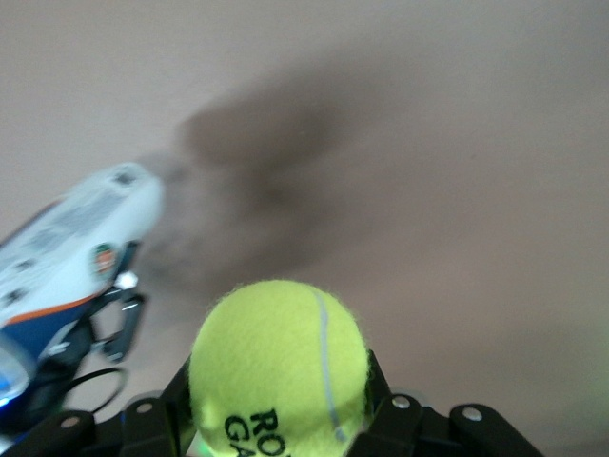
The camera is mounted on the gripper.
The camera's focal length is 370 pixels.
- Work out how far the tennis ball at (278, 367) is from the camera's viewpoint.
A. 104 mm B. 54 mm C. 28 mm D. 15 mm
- A. 104 mm
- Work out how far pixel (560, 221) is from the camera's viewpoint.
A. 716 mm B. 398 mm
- B. 398 mm
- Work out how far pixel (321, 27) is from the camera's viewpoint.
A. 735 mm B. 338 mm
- B. 338 mm
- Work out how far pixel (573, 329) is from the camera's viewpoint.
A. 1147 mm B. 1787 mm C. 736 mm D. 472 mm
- D. 472 mm
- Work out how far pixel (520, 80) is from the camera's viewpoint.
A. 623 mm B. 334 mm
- B. 334 mm
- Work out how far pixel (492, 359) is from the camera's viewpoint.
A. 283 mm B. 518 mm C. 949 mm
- B. 518 mm
